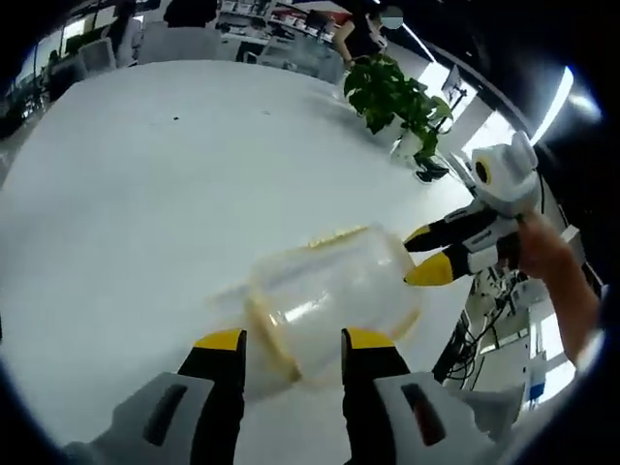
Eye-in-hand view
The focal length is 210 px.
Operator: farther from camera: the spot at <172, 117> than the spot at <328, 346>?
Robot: Yes
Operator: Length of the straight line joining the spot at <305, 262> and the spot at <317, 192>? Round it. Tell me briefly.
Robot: Around 13 centimetres, point to point.
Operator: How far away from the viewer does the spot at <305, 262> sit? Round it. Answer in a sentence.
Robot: The spot at <305, 262> sits about 23 centimetres away.
